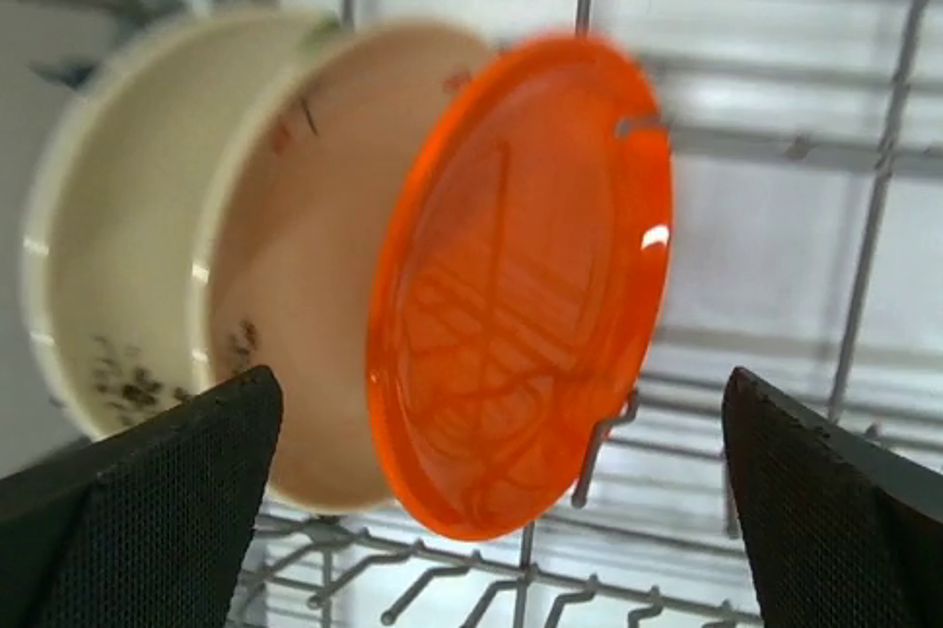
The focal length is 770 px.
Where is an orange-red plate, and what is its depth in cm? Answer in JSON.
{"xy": [518, 286], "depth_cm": 23.3}
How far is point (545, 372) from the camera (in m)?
0.256
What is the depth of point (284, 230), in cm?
20.3
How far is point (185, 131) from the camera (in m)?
0.211
